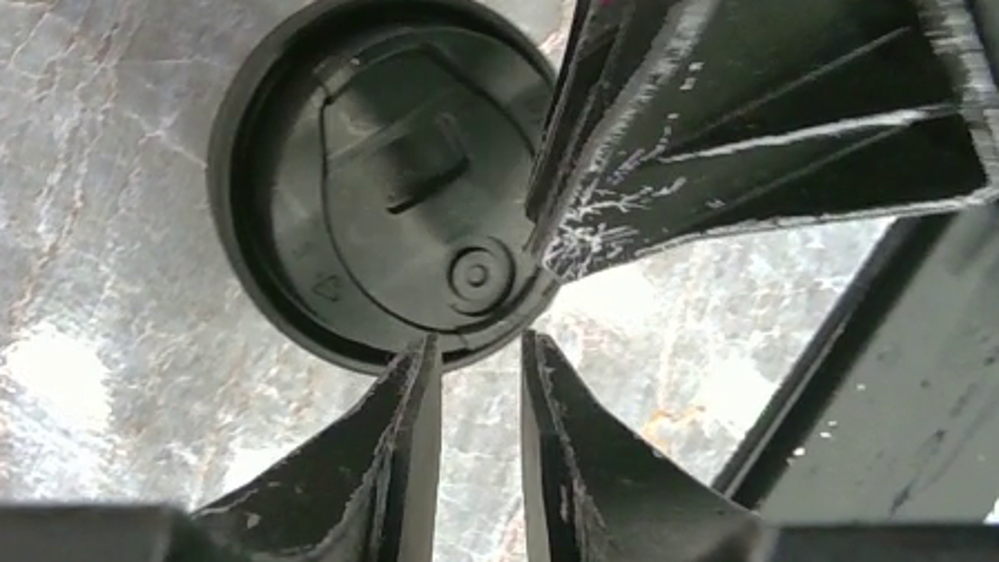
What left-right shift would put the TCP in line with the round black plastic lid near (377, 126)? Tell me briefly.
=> Around 2 centimetres left.
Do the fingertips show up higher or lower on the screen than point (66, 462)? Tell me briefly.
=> In the picture, the fingertips appear higher than point (66, 462).
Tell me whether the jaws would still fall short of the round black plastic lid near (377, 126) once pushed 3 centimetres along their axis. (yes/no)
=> Yes
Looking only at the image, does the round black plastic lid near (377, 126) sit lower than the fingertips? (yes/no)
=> No.
